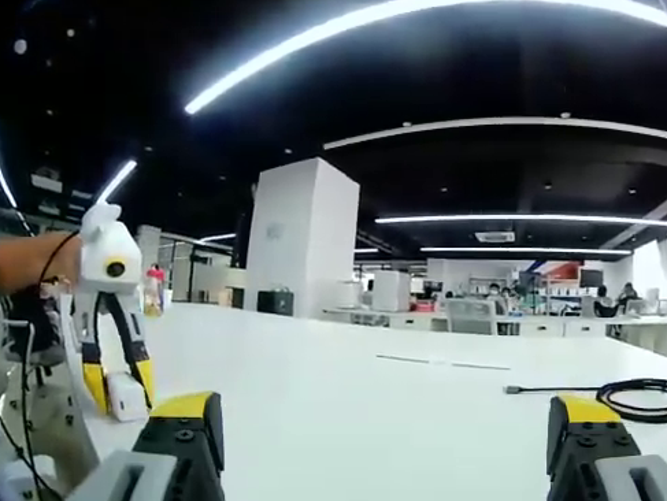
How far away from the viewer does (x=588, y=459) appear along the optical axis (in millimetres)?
35

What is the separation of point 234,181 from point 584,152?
5.016 m

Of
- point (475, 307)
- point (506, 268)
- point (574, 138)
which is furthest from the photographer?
point (506, 268)

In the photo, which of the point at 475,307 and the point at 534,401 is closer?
the point at 534,401

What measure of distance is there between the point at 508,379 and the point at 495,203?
4.546m

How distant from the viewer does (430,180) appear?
12.877 ft

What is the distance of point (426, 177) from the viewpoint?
3887 mm

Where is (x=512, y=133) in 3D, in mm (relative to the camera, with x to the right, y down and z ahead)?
(1926, -1378, 2584)

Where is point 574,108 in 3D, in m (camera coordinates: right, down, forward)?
(2.292, -1.531, 1.868)

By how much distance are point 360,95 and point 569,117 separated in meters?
2.069

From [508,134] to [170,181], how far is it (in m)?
5.129

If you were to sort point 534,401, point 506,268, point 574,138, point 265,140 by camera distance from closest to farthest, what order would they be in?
1. point 534,401
2. point 574,138
3. point 265,140
4. point 506,268

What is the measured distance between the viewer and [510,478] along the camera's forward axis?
0.417 feet

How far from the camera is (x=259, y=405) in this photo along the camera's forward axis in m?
0.291

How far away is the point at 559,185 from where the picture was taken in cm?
317.5

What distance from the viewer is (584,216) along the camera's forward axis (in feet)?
11.872

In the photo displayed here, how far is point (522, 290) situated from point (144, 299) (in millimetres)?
5834

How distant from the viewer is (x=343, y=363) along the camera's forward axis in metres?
0.545

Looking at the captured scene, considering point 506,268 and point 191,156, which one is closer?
point 191,156

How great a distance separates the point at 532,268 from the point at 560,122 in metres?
3.789

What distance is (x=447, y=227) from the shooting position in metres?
4.919

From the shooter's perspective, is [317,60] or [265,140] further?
[265,140]

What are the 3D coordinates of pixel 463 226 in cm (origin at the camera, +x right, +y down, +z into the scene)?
(233.1, -46.7, 483.9)
